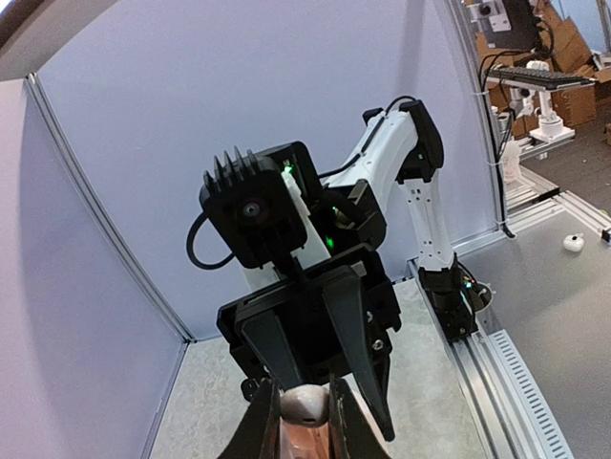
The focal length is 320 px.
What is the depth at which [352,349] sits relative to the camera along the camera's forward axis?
0.133 m

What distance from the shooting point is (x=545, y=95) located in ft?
3.237

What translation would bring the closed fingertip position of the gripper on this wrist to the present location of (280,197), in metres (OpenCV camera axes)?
(-0.010, -0.064, 0.046)

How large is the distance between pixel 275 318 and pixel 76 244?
2.576ft

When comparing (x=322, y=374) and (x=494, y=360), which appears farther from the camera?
(x=494, y=360)

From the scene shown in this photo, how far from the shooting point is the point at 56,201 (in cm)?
66.8

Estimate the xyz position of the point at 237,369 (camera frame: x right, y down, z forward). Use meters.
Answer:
(-0.168, 0.367, 0.761)

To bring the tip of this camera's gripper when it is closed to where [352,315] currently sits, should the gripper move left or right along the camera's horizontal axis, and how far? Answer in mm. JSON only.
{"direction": "right", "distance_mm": 22}

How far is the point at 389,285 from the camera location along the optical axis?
18.2 cm

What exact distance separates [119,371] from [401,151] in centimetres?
79.7

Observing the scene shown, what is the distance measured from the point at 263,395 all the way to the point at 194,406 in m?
0.775

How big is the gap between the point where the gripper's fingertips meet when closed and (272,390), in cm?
1.4

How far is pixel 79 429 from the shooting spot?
1.579 feet

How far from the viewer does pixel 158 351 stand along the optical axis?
847mm

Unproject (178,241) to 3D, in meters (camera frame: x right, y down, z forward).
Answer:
(-0.343, 0.045, 0.848)

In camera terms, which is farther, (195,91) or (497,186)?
(497,186)

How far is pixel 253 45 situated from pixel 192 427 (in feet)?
2.873

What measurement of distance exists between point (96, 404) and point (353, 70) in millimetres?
945

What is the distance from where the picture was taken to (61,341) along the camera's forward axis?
54.7 cm

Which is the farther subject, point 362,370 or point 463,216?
point 463,216

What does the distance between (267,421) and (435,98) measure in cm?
74.8

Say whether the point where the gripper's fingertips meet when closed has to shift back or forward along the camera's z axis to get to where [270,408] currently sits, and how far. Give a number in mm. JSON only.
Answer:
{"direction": "back", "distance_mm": 18}

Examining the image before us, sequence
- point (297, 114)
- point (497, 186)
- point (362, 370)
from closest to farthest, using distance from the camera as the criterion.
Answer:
point (362, 370) < point (297, 114) < point (497, 186)

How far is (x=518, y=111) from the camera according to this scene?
0.717m

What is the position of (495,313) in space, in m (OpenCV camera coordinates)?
(0.405, 0.186, 0.588)

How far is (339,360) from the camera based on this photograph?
17.8 centimetres

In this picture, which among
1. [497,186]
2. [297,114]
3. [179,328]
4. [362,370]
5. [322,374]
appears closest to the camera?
[362,370]
